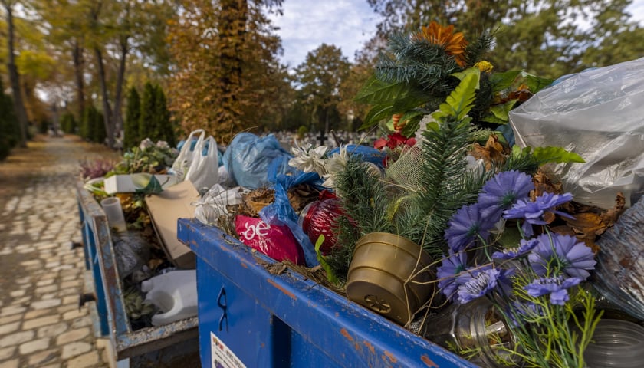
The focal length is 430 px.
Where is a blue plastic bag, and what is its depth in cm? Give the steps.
Location: (287, 211)
Edges: (283, 174), (307, 265)
Size in pixels = √((307 − 283)² + (265 − 174)²) = 94 px
True size ≈ 25.5 cm
Depth = focal length × true size / size in pixels = 430 × 25.5 / 94 = 116.6 cm
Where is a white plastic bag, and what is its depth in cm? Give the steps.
Location: (205, 165)
Edges: (199, 190), (210, 136)
Size in pixels = √((210 − 199)² + (190 − 136)²) = 55 px
True size ≈ 30.1 cm
Depth = focal length × true size / size in pixels = 430 × 30.1 / 55 = 235.3 cm
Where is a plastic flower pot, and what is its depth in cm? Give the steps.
Location: (390, 276)
Edges: (356, 248), (424, 303)
Size in pixels = √((424 − 356)² + (303 − 248)²) = 87 px
True size ≈ 16.4 cm
Depth = focal length × true size / size in pixels = 430 × 16.4 / 87 = 81.1 cm
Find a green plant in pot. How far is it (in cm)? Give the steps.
Location: (405, 215)
Edges: (362, 302), (477, 70)
Size in pixels = √((477 − 362)² + (302 − 70)²) = 259 px
True size ≈ 49.6 cm
Depth = focal length × true size / size in pixels = 430 × 49.6 / 259 = 82.3 cm
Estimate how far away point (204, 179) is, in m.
2.297
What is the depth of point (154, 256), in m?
2.357
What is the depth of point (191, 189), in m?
2.250
